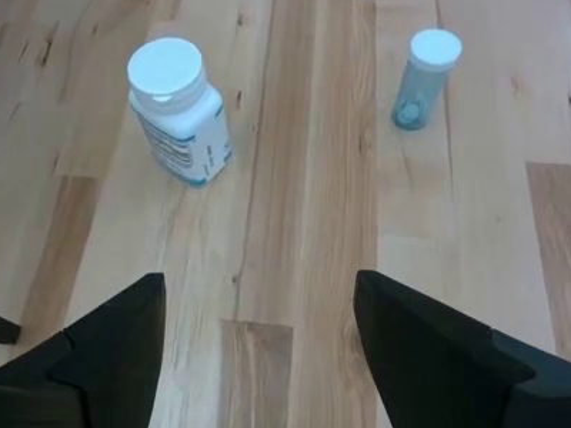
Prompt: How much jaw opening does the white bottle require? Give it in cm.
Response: 4.7 centimetres

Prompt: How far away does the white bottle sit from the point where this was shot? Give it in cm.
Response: 23.7 centimetres

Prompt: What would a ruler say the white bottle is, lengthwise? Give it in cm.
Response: 9.0 centimetres

